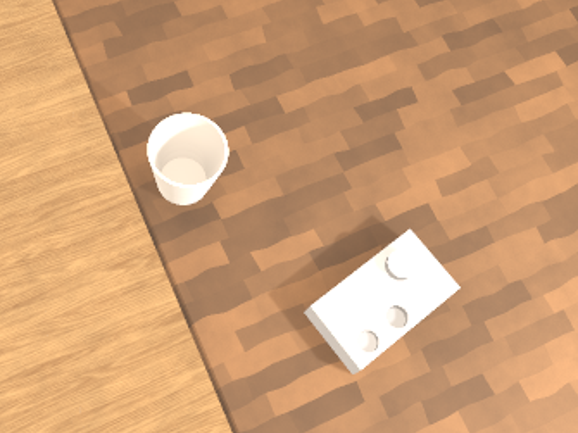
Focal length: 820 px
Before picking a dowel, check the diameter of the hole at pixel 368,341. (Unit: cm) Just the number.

2

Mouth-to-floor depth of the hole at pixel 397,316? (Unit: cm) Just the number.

1

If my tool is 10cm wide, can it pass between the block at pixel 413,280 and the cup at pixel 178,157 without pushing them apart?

yes

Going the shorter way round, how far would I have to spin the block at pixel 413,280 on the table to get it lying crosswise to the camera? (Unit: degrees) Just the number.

39

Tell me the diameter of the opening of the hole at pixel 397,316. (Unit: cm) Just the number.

2

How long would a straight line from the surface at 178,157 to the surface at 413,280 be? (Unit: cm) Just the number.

26

